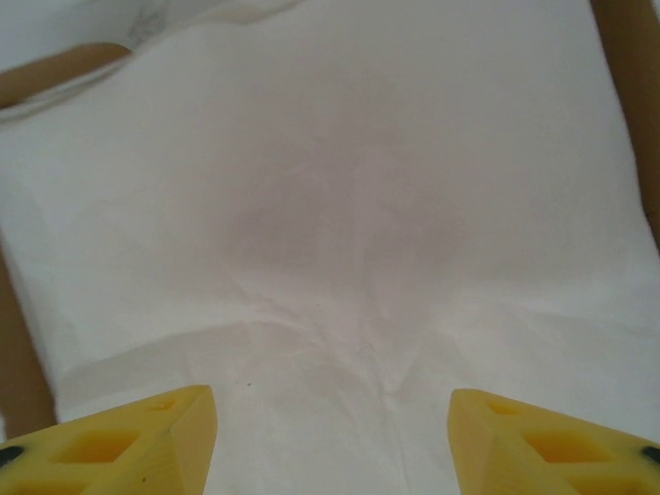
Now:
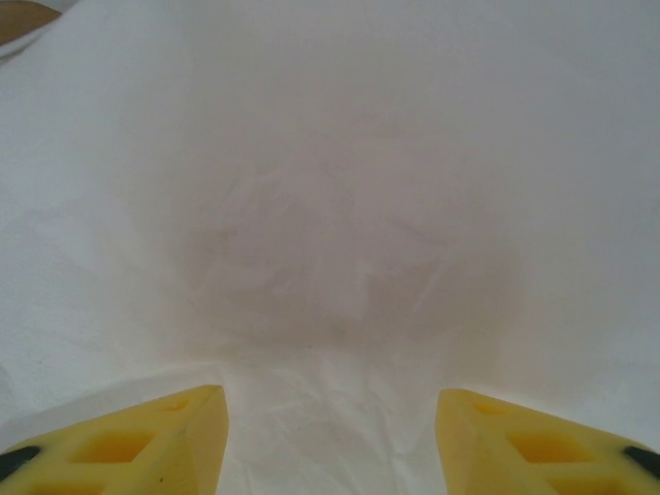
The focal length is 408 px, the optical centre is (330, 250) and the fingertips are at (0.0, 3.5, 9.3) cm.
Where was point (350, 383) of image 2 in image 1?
[349, 335]
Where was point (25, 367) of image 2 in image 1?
[90, 324]
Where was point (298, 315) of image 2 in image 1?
[309, 279]
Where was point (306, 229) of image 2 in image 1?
[316, 212]
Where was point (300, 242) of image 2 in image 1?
[311, 222]
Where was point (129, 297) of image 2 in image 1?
[175, 266]
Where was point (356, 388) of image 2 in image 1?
[354, 339]
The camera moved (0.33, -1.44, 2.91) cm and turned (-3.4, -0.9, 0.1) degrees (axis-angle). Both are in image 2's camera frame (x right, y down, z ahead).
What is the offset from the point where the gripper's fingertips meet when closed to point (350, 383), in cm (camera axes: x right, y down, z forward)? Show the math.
In image 1: (349, 335)
Lens distortion: small
Corrected for the turn = (349, 335) rotated by (3.4, 0.9, -0.1) degrees = (355, 310)
Disparity in y = 310 - 383 = -73 px
Pixels from centre = 310 - 250 = 60 px
Depth = (focal length · move down - pixels from centre · move ahead) / disparity = (408 · (-1.44) - 60 · 2.91) / (-73) = (-587.52 - 174.6) / (-73) = -762.12 / (-73) = 10.4 cm
Right of the camera = (x - centre x) · depth / focal length = (350 - 330) · 10.4 / 408 = 0.5 cm
Down from the camera = (y - centre y) · depth / focal length = (383 - 250) · 10.4 / 408 = 3.4 cm
Offset = (right, down, depth) - fingertips = (0.5, 3.4, 10.4) - (0.0, 3.5, 9.3) = (0.5, -0.1, 1.1) cm
Between the fingers? maybe
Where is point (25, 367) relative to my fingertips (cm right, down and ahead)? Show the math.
In image 1: (90, 324)
Lens distortion: small
Corrected for the turn = (90, 324) rotated by (3.4, 0.9, -0.1) degrees = (101, 299)
Disparity in x = 101 - 25 = 76 px
Pixels from centre = 101 - 330 = -229 px
Depth = (focal length · move right - pixels from centre · move ahead) / disparity = (408 · 0.33 - (-229) · 2.91) / 76 = (134.64 - (-666.39)) / 76 = 801.03 / 76 = 10.5 cm
Right of the camera = (x - centre x) · depth / focal length = (25 - 330) · 10.5 / 408 = -7.8 cm
Down from the camera = (y - centre y) · depth / focal length = (367 - 250) · 10.5 / 408 = 3.0 cm
Offset = (right, down, depth) - fingertips = (-7.8, 3.0, 10.5) - (0.0, 3.5, 9.3) = (-7.8, -0.5, 1.2) cm
Between the fingers? no
